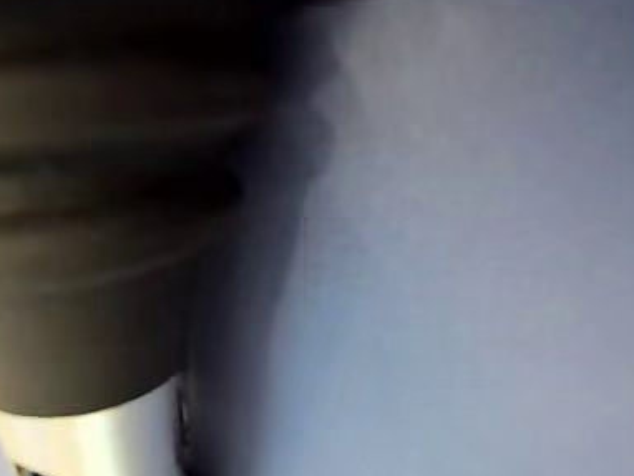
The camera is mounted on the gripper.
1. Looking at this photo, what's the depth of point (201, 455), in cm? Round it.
13
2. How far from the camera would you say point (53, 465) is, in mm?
72
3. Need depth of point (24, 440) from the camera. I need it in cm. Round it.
7
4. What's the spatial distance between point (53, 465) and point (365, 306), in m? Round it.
0.07
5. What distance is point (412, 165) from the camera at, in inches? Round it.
4
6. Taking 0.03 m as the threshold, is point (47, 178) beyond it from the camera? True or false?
True.
